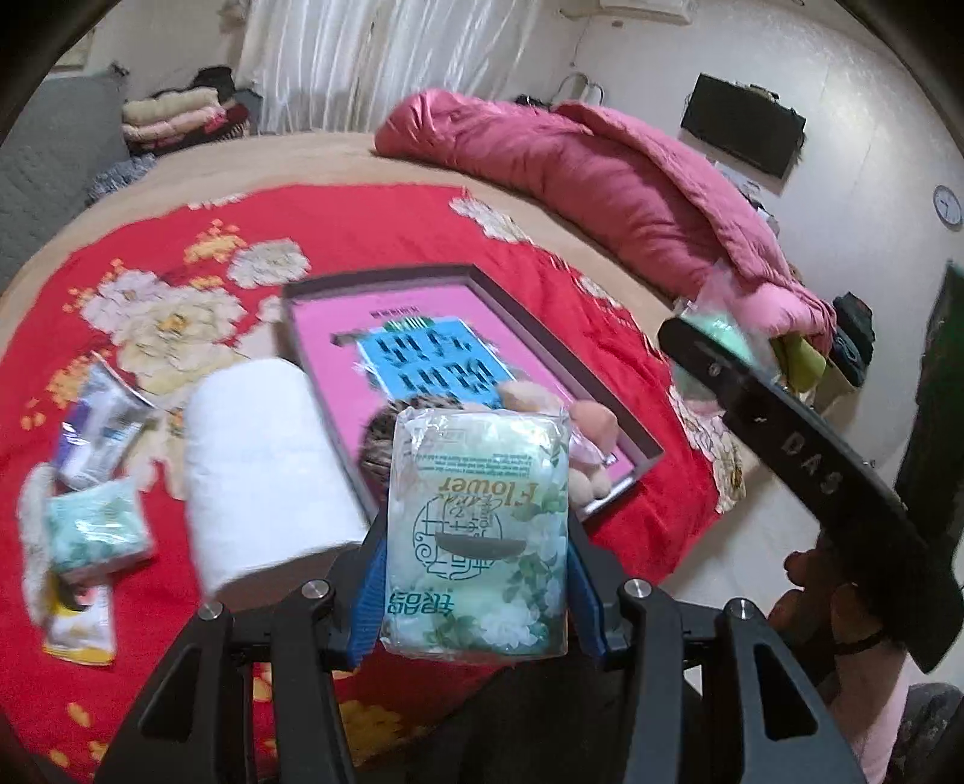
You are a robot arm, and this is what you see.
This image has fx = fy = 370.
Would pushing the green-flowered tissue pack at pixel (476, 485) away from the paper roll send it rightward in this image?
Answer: Yes
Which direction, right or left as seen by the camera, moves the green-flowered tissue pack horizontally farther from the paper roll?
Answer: Right
